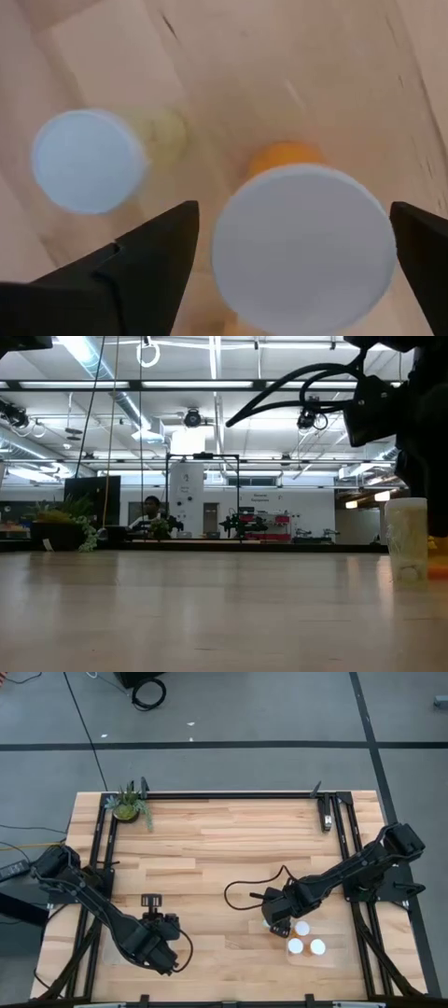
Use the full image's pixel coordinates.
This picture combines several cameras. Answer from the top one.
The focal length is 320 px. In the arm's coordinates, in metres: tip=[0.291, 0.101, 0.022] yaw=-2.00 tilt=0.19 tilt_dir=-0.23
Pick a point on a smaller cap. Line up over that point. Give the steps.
Smaller cap: at (87, 161)
Where the gripper would land: (299, 212)
Error right in the picture ≈ -0.054 m
Error up in the picture ≈ 0.022 m
Picture right, in the arm's axes = (cos(yaw), sin(yaw)) = (cos(-2.00), sin(-2.00)) = (-0.416, -0.909)
Picture up, in the arm's axes = (-sin(yaw), cos(yaw)) = (0.909, -0.416)
Move = error right * picture right + error up * picture up = -0.054 * (-0.416, -0.909) + 0.022 * (0.909, -0.416) = (0.042, 0.040) m
New position = tip + move = (0.291, 0.101) + (0.042, 0.040) = (0.333, 0.141) m
Length of the move = sqrt(0.042^2 + 0.040^2) = 0.058 m
Lined up before moving (within 0.02 m)? 0.058 >= 0.02, so no
